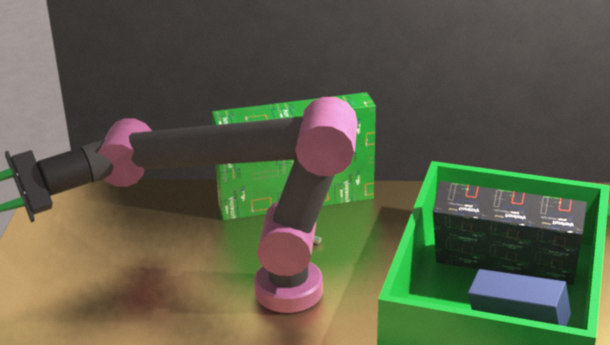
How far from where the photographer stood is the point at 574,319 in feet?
4.992

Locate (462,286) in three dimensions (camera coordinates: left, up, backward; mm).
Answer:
(-258, -186, -1598)

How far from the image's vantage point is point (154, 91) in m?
2.132

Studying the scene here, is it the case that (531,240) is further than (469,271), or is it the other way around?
(469,271)

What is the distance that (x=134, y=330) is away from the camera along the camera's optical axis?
1521 mm

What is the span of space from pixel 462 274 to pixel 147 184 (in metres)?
0.644

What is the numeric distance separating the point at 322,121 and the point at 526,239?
0.385 meters

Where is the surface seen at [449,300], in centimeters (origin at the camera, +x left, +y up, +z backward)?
(-23.1, -20.6, -156.7)

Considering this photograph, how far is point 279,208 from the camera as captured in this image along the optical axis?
1.495 meters

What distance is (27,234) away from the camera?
175.3cm

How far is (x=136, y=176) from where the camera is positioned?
64.80 inches

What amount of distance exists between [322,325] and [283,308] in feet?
0.228

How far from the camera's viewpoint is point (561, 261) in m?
1.541

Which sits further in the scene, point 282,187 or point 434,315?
point 282,187

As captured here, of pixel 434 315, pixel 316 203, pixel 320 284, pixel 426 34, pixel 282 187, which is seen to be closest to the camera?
pixel 434 315

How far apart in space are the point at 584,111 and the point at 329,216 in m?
0.682

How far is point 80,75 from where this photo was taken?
2.120 m

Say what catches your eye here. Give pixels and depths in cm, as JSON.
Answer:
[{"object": "block", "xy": [520, 297], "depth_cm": 137.9}]
